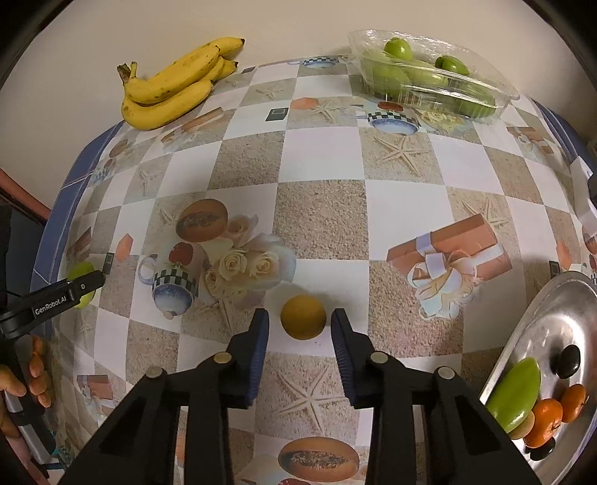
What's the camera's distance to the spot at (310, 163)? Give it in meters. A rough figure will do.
0.17 meters
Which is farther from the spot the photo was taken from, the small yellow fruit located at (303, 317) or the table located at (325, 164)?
the table
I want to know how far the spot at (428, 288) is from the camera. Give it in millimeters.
127 millimeters
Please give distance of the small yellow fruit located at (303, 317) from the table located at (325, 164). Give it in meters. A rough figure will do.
0.12 meters
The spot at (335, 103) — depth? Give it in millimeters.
195 millimeters
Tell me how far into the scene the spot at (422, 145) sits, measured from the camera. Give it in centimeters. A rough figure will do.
16 centimeters
